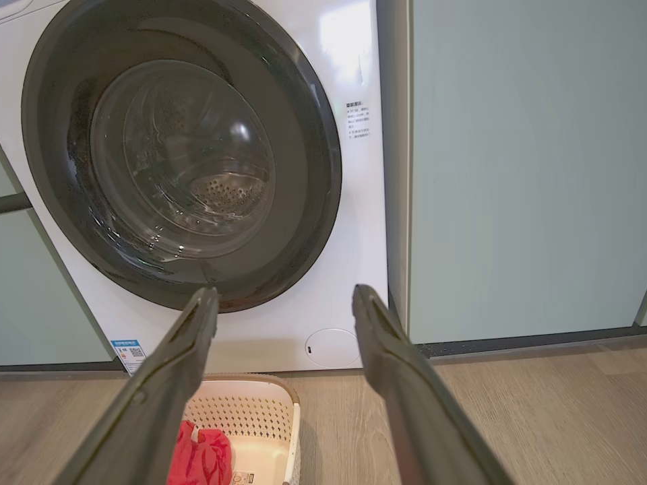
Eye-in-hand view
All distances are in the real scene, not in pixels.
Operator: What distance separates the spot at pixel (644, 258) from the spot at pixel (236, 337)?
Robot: About 72.7cm
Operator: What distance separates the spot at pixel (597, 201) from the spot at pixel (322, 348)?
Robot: About 51.3cm
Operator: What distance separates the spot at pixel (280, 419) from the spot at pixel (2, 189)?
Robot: About 62.8cm
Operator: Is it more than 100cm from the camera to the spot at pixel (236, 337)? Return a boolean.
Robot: False
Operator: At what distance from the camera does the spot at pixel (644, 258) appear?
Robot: About 59.0cm
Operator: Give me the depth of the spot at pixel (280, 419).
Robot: About 55.2cm
